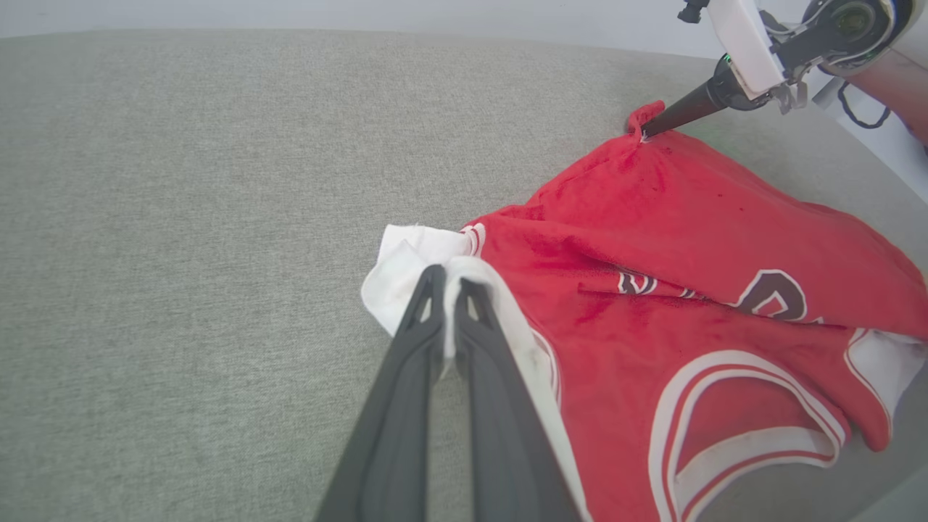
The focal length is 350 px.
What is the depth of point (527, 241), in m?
0.214
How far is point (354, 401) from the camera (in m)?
0.167
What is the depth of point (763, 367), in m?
0.212
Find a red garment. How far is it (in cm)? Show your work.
Location: (655, 223)
Edges: (631, 119), (786, 462)
Apparent size = sqrt((786 - 631)**2 + (462 - 119)**2) = 376 px
True size ~ 27.5 cm
Distance from the camera = focal length * true size / apparent size = 350 * 27.5 / 376 = 25.6 cm
